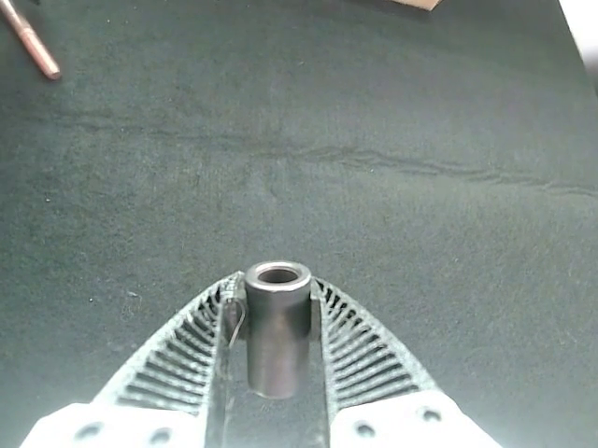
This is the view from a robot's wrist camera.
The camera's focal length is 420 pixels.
From the dark sleeve at [277, 341] to pixel [342, 322] it is 2.4 cm.
The difference in camera distance, pixel [510, 351] minus pixel [140, 385], is 24.0 cm.
The dark sleeve at [277, 341] appears at a camera distance of 12.4 cm.
Subtracting the depth of pixel [342, 322] from that of pixel [86, 160] gives 15.8 cm.
Pixel [140, 385] and pixel [510, 351] sit about 31.8 cm from each other.
Seen from the camera, pixel [344, 194] lies at a depth of 33.1 cm.
Pixel [220, 30] lies at roughly 34.9 cm from the camera.
Pixel [170, 33] lies at roughly 33.0 cm from the camera.
